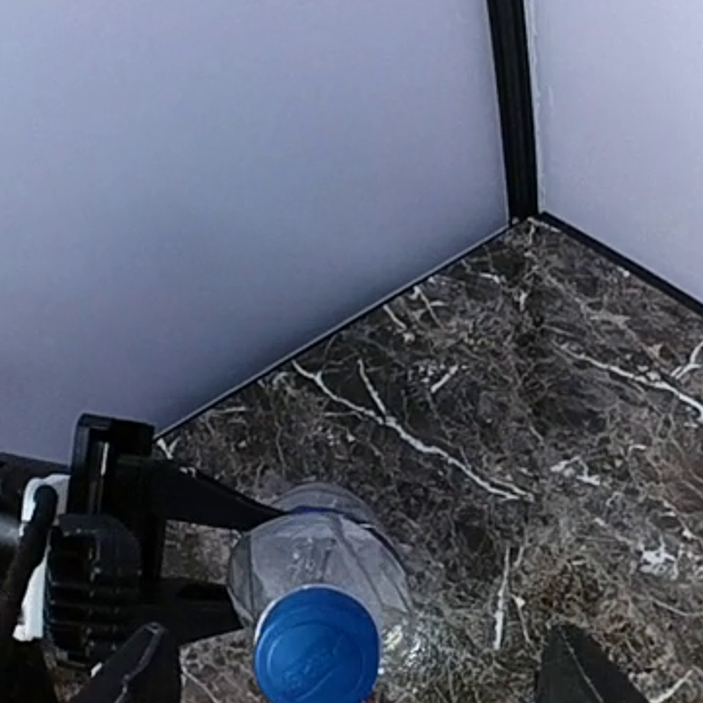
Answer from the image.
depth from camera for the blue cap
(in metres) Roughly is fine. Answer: 0.14 m
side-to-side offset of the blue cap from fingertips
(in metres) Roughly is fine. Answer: 0.01 m left
